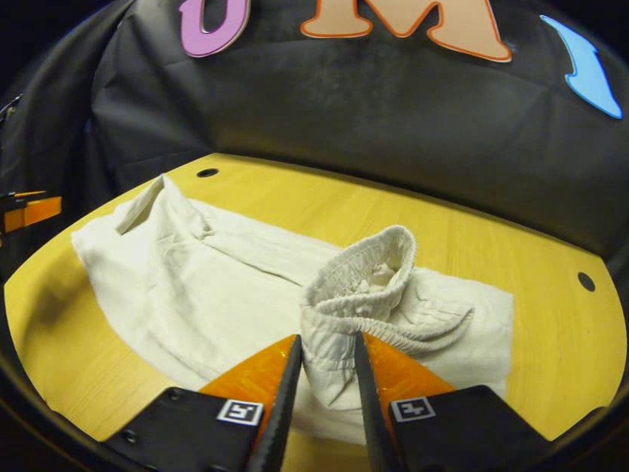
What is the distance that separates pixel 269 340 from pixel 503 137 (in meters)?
0.49

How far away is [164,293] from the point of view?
0.22 meters

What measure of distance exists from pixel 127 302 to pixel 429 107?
55.5 cm

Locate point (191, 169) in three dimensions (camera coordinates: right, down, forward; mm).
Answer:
(-342, -206, 591)

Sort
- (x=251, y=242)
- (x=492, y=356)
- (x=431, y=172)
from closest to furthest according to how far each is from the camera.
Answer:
(x=492, y=356) < (x=251, y=242) < (x=431, y=172)

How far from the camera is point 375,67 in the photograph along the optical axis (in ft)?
1.06

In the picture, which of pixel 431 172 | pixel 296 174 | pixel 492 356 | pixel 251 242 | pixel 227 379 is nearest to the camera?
pixel 227 379

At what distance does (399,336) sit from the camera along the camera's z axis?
0.501ft

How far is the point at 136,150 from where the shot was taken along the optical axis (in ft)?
2.18

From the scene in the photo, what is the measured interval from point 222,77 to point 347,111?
12.36 inches

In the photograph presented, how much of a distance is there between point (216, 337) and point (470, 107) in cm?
51.6

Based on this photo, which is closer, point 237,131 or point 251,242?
point 251,242

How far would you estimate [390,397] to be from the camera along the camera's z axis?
7.2 cm

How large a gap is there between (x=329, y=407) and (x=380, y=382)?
0.292ft

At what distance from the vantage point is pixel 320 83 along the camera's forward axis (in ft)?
1.25

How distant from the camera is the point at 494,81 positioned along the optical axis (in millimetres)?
239

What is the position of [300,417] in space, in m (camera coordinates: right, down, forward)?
(-0.013, 0.156, 0.135)

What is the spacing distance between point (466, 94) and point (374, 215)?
306 mm

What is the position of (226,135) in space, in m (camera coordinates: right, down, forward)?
(-0.228, -0.290, 0.547)

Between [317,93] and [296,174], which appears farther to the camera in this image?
[296,174]

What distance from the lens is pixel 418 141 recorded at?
392mm

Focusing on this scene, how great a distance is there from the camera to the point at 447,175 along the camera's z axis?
412mm
